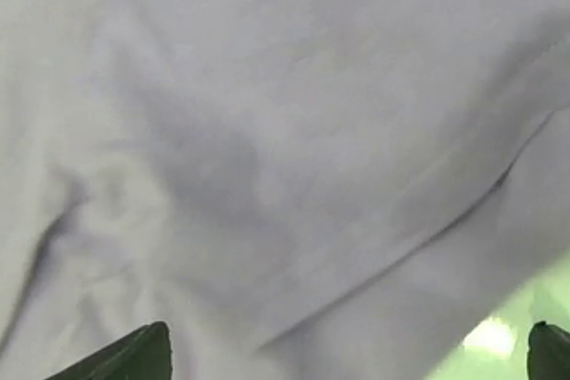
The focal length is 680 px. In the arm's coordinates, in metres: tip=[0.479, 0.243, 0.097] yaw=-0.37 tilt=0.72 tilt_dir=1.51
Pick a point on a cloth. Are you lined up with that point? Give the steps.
Cloth: pixel (280, 97)
Spot straight below the gripper: (414, 266)
Gap right in the picture ≈ -0.045 m
Gap up in the picture ≈ 0.055 m
Picture right, in the arm's axes = (cos(yaw), sin(yaw)) = (cos(-0.37), sin(-0.37)) = (0.932, -0.362)
Picture up, in the arm's axes = (-sin(yaw), cos(yaw)) = (0.362, 0.932)
Move = gap right × picture right + gap up × picture up = -0.045 × (0.932, -0.362) + 0.055 × (0.362, 0.932) = (-0.022, 0.068) m
New position = tip + move = (0.479, 0.243) + (-0.022, 0.068) = (0.457, 0.311) m
Distance to move = √((-0.022)² + 0.068²) = 0.071 m
Lined up (within 0.02 m)? 0.071 ≥ 0.02, so no
